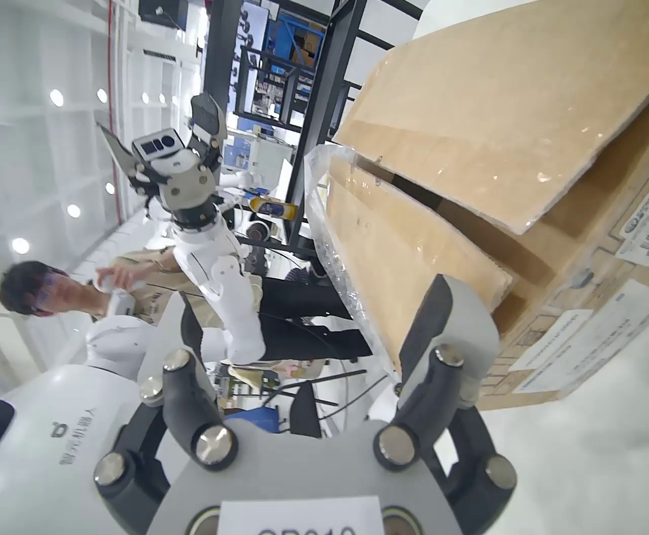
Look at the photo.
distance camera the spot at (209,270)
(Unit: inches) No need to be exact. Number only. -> 16
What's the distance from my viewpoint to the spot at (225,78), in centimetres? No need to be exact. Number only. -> 74
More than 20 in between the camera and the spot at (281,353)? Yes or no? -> yes
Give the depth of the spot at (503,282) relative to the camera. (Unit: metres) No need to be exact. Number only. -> 0.09
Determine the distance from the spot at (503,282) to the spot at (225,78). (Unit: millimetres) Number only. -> 958
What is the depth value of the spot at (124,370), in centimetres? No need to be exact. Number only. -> 45
